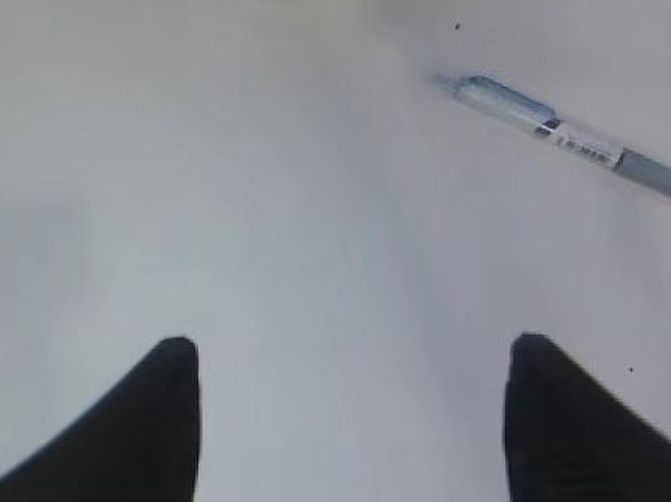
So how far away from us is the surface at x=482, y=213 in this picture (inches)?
14.3in
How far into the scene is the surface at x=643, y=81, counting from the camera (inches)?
14.4in
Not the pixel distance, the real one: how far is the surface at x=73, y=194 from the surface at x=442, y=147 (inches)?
7.0in
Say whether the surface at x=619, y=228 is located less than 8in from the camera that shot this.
no
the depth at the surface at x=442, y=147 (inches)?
14.3in
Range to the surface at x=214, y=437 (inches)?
14.2in
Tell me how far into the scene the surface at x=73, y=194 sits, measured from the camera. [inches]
14.3in
